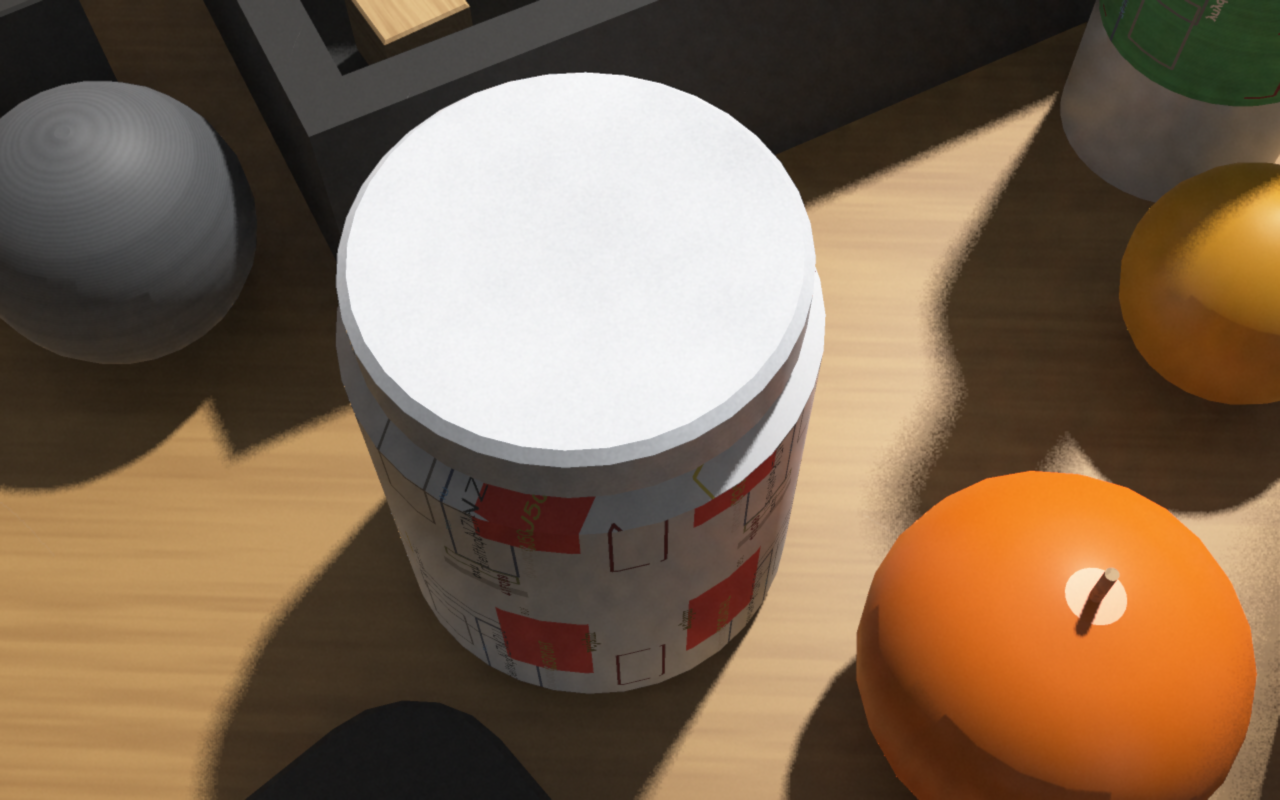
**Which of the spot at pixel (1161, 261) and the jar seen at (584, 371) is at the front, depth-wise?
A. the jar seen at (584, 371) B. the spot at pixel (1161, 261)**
A.

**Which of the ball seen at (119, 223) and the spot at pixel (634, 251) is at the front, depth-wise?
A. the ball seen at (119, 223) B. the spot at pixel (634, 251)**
B.

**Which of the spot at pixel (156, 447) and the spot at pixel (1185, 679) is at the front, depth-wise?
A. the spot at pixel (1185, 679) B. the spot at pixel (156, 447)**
A.

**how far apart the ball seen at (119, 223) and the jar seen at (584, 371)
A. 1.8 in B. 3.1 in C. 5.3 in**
C.

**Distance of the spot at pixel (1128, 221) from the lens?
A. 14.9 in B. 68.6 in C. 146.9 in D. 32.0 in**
A.

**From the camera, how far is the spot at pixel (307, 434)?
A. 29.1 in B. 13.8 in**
B.

